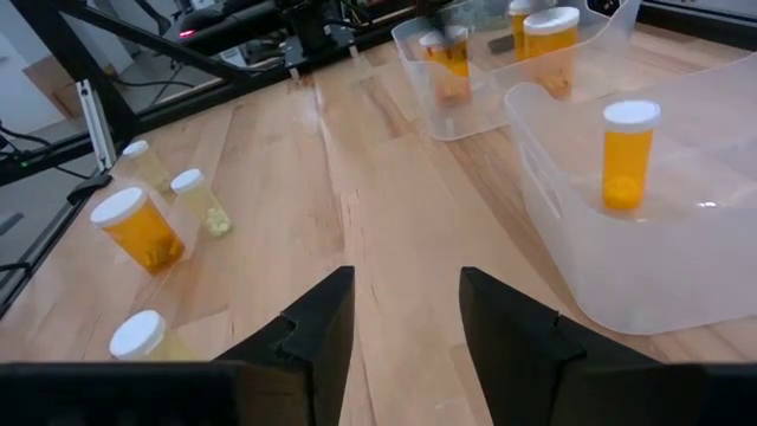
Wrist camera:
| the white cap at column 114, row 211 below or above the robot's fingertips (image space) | Above |
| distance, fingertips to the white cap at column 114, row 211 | 299 millimetres |
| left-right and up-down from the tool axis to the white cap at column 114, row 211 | 223 millimetres left, then 49 millimetres down |
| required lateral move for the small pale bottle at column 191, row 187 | Left |
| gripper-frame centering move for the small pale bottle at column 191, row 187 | 166 millimetres left, then 35 millimetres down |
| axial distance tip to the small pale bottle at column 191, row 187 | 212 millimetres |
